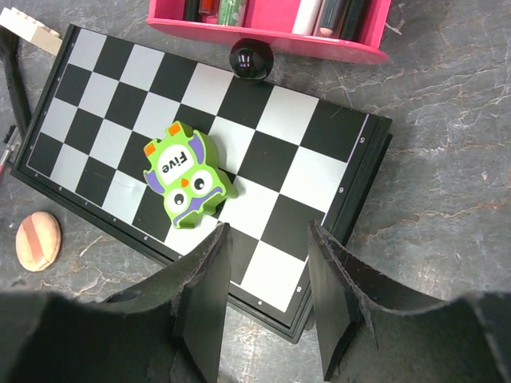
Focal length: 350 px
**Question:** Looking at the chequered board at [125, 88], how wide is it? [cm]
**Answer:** 15.0 cm

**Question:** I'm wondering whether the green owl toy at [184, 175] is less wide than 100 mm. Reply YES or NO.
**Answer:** YES

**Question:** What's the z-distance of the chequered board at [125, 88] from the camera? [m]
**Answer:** 0.297 m

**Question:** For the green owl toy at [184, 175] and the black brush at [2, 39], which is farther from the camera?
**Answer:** The black brush

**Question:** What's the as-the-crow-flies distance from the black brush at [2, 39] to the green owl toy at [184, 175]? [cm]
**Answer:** 34.0 cm

